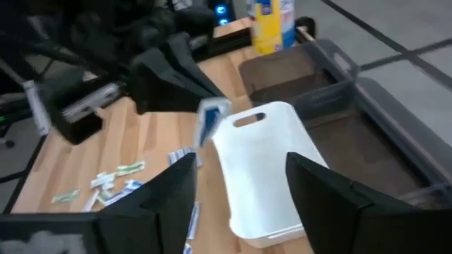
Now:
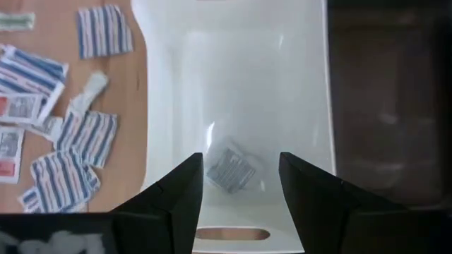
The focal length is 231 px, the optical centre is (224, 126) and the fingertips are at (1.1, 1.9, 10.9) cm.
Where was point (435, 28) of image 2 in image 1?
[361, 115]
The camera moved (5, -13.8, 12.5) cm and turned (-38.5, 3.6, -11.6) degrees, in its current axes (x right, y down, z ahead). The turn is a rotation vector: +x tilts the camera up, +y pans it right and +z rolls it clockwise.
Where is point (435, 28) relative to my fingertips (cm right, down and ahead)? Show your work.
In image 1: (361, 115)
Lens distortion: small
Without the rotation = (361, 115) rotated by (38.5, -3.6, 11.6) degrees = (391, -31)
Shift in y = -31 - 28 = -59 px
Pixels from centre = -31 - 126 = -157 px
Depth = (focal length * move down - pixels from centre * move ahead) / shift = (231 * (-13.8) - (-157) * 12.5) / (-59) = (-3187.8 - (-1962.5)) / (-59) = -1225.3 / (-59) = 20.8 cm
Right of the camera: about 19.2 cm
Down from the camera: about -8.9 cm
Offset = (right, down, depth) - fingertips = (19.2, -8.9, 20.8) - (1.1, 1.9, 10.9) = (18.1, -10.8, 9.9) cm
Between the fingers? no
